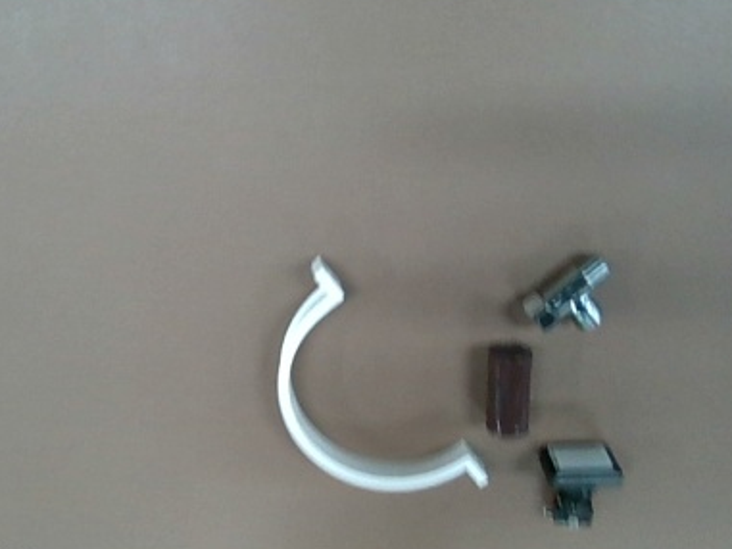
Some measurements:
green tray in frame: N.
